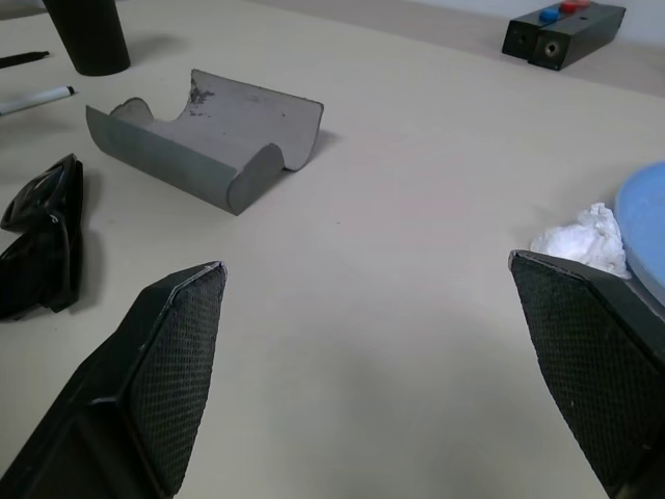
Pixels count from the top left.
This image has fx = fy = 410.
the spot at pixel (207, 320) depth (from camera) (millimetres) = 87
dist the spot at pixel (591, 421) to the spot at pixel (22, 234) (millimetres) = 308
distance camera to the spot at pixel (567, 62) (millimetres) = 499
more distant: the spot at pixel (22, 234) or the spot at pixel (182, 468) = spot at pixel (22, 234)
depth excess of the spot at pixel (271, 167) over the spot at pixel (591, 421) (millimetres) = 226
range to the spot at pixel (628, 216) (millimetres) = 254
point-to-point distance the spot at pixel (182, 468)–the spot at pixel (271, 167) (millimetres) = 246
